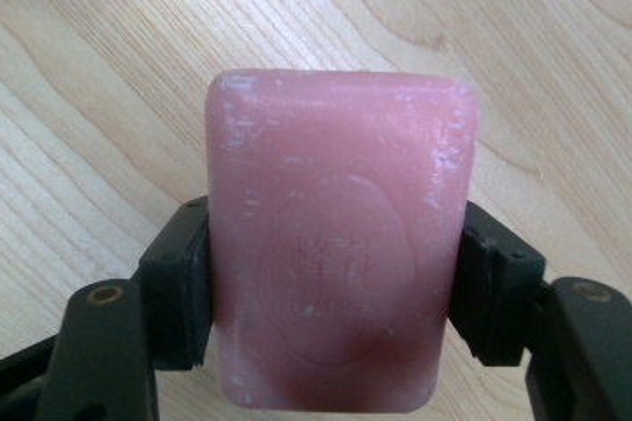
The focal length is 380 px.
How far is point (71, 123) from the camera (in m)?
0.134
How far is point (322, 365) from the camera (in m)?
0.072
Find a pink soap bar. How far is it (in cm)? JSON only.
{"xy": [341, 148], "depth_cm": 6.0}
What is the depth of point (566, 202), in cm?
15.4
